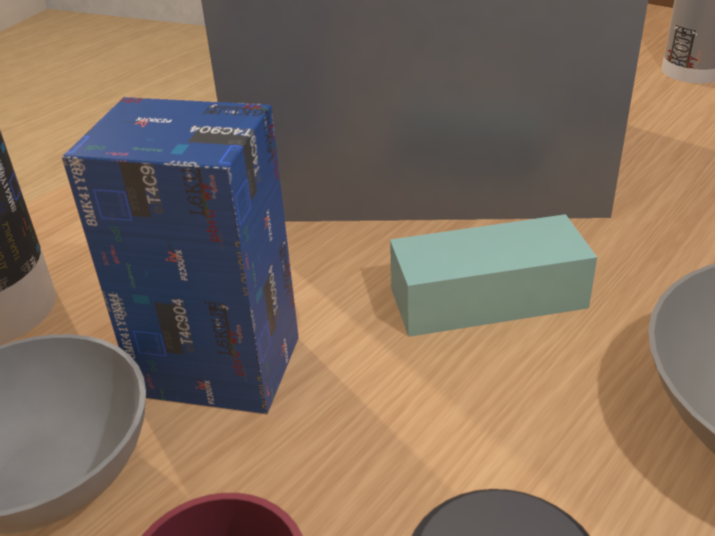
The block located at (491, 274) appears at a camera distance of 51cm.
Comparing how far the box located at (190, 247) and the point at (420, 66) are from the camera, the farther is the point at (420, 66).
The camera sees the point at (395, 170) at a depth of 62cm.
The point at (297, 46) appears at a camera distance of 56cm.
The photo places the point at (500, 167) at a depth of 61cm.
